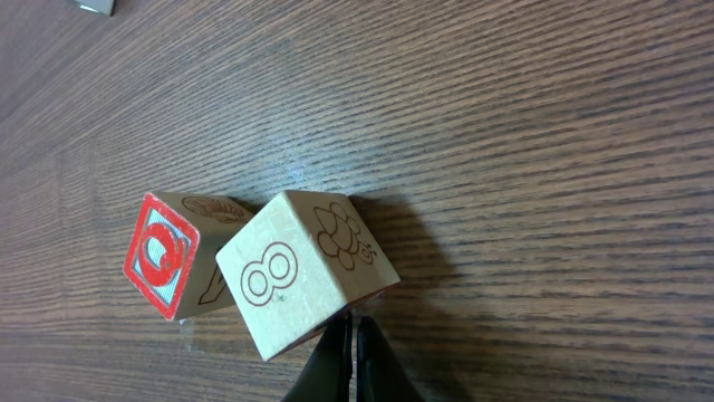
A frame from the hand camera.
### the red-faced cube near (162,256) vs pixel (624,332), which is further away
The red-faced cube near (162,256), I'd say.

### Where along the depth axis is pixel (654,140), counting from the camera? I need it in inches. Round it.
Maybe 3 in.

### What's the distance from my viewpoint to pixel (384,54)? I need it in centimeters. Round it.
Around 11 cm.

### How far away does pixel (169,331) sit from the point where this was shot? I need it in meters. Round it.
Looks like 0.15 m.

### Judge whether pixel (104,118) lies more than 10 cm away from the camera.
yes

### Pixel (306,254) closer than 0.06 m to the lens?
no

